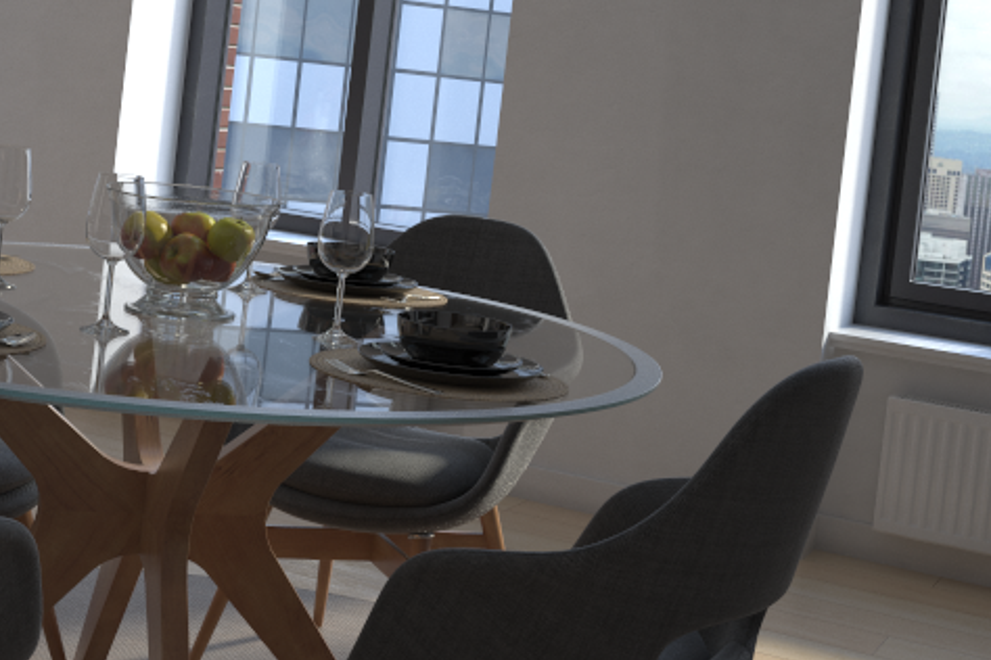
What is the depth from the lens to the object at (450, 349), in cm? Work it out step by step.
Edges: (366, 357), (530, 359)
True size across the line of sight ≈ 22.6 cm
Apparent size = √((530 - 366)² + (359 - 357)²) = 164 px
Focal length ≈ 1850 px
Depth = focal length × true size / apparent size = 1850 × 22.6 / 164 = 254.9 cm
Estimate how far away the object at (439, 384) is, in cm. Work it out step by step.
Edges: (316, 369), (564, 387)
True size across the line of sight ≈ 34.4 cm
Apparent size = √((564 - 316)² + (387 - 369)²) = 249 px
Depth = focal length × true size / apparent size = 1850 × 34.4 / 249 = 255.6 cm
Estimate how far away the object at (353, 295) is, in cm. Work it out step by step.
Edges: (252, 280), (446, 301)
True size across the line of sight ≈ 35.2 cm
Apparent size = √((446 - 252)² + (301 - 280)²) = 195 px
Depth = focal length × true size / apparent size = 1850 × 35.2 / 195 = 333.9 cm
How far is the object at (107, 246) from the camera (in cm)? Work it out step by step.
Edges: (102, 174), (108, 340)
True size across the line of sight ≈ 23.3 cm
Apparent size = √((108 - 102)² + (340 - 174)²) = 166 px
Depth = focal length × true size / apparent size = 1850 × 23.3 / 166 = 259.7 cm
